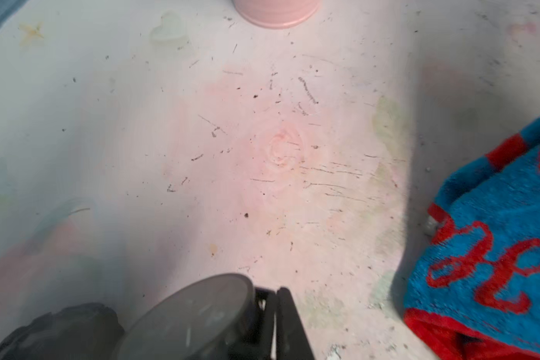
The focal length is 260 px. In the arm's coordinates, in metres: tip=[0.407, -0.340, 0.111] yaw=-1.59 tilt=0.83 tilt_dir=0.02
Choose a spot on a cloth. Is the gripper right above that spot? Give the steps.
Cloth: at (527, 282)
Going straight down, the gripper lands at: (274, 272)
Gap right in the picture ≈ 0.158 m
Gap up in the picture ≈ -0.004 m
Picture right, in the arm's axes = (cos(yaw), sin(yaw)) = (cos(-1.59), sin(-1.59)) = (-0.019, -1.000)
Picture up, in the arm's axes = (-sin(yaw), cos(yaw)) = (1.000, -0.019)
Move = gap right * picture right + gap up * picture up = 0.158 * (-0.019, -1.000) + (-0.004) * (1.000, -0.019) = (-0.007, -0.158) m
Goal = tip + move = (0.407, -0.340) + (-0.007, -0.158) = (0.400, -0.498) m
Length of the move = sqrt((-0.007)^2 + (-0.158)^2) = 0.158 m
Lined up (within 0.02 m)? 0.158 >= 0.02, so no
